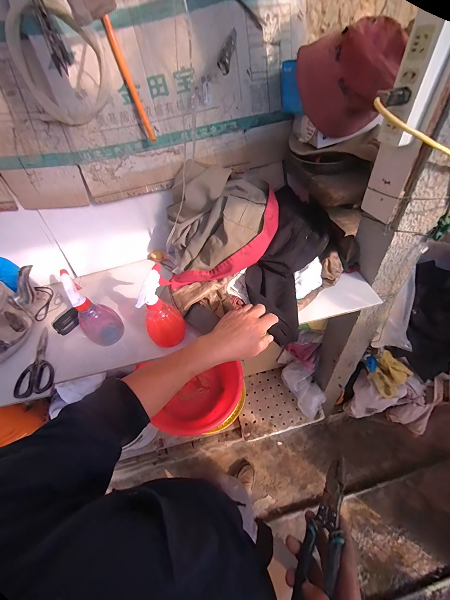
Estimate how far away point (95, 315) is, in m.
0.512
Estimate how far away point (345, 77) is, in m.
0.476
